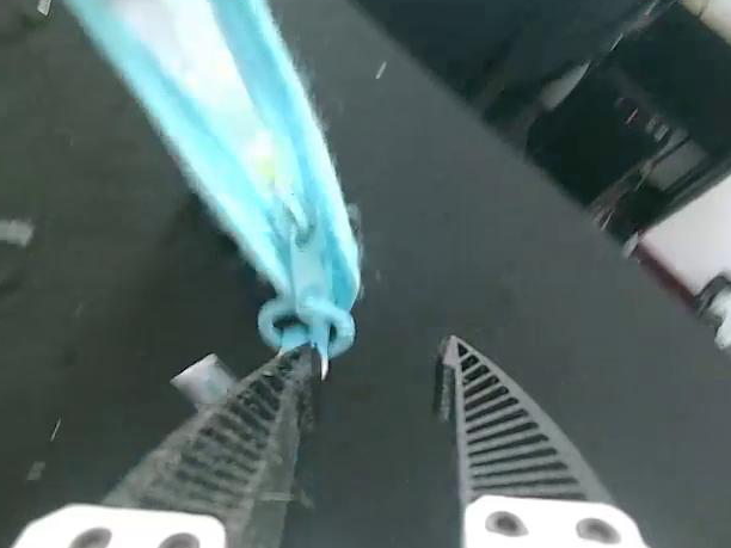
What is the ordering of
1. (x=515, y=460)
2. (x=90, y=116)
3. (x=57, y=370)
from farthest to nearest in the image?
(x=90, y=116) > (x=57, y=370) > (x=515, y=460)

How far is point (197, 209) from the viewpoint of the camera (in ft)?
0.993

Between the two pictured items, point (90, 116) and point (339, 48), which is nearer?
point (90, 116)

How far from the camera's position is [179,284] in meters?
0.277

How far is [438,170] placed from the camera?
407mm

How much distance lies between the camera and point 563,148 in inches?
57.70

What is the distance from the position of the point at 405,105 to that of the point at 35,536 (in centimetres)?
40.1

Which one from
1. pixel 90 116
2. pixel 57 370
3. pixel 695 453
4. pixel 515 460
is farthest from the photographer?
pixel 695 453

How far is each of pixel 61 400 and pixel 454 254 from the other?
24.4cm

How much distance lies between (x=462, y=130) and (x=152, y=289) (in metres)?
0.284

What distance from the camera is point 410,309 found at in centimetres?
33.1

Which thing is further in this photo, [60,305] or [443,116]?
[443,116]

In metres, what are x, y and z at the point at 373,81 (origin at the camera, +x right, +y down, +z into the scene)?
(0.006, -0.152, 0.426)

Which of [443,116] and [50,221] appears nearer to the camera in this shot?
[50,221]

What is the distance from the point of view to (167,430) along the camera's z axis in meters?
0.241

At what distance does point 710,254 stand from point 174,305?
1.745 meters

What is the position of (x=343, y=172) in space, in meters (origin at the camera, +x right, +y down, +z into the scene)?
(-0.015, -0.069, 0.365)

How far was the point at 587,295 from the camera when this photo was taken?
0.406m

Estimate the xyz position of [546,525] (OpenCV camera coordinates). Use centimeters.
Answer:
(2.5, 3.5, 7.7)

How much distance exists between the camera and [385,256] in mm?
343

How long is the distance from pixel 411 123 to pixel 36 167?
25.7 centimetres

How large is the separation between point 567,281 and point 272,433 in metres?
0.349

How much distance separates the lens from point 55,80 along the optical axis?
0.306 meters
